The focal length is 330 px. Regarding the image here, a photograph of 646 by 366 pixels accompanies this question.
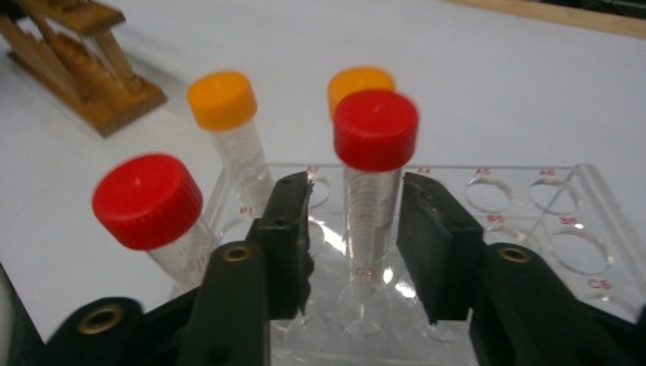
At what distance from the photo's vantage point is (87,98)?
0.309 m

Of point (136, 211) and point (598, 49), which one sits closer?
point (136, 211)

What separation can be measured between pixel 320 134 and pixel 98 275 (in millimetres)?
181

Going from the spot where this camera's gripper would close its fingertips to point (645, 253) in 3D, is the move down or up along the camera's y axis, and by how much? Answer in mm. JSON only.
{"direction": "down", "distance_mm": 21}

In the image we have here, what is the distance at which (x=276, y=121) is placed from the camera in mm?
288

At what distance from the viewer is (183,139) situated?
0.283 metres

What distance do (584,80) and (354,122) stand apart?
12.35 inches

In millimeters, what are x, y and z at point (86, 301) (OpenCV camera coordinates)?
(-139, 70, 193)

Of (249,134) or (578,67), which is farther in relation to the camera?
(578,67)

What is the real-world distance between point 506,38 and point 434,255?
355 mm

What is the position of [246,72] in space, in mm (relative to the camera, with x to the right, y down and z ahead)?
(-80, -115, 347)

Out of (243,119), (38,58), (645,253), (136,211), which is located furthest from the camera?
(38,58)

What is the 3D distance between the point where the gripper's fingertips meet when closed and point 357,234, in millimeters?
14

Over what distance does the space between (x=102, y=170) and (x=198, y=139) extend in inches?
3.11

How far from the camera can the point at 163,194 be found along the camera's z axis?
0.231 ft

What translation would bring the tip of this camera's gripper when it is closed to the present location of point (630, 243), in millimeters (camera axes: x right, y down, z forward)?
(110, 17, 15)

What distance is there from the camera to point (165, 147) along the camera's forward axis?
0.279 meters

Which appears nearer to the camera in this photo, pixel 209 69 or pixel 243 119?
pixel 243 119

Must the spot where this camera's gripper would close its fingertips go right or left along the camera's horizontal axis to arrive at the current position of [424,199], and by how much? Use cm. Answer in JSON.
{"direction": "right", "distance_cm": 1.7}

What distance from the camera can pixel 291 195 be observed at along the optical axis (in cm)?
8.8

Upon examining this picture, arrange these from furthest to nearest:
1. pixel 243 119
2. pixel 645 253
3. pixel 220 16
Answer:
pixel 220 16
pixel 645 253
pixel 243 119

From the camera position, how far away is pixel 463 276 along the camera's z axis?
0.073 metres

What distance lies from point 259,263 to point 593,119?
29.7 centimetres

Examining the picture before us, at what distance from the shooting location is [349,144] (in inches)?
3.07

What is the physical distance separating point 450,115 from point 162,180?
0.821 feet

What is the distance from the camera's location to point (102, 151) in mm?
282

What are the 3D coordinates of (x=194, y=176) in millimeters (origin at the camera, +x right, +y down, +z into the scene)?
(-98, -5, 253)
